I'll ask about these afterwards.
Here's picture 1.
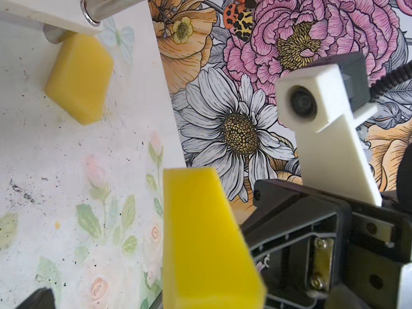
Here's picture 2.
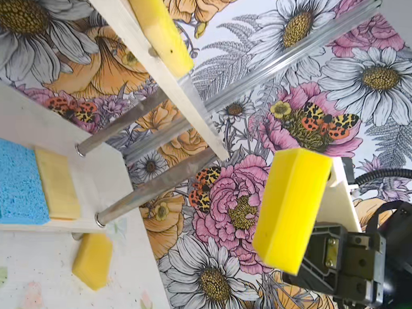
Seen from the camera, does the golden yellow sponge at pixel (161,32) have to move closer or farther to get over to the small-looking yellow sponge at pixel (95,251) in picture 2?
farther
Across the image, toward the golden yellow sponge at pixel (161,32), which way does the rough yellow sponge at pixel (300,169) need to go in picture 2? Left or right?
left
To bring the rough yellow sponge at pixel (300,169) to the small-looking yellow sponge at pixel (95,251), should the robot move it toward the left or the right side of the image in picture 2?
left
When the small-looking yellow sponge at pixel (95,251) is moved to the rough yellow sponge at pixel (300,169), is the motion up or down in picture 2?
up
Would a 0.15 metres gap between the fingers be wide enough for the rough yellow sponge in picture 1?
yes
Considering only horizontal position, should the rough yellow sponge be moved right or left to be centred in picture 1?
right
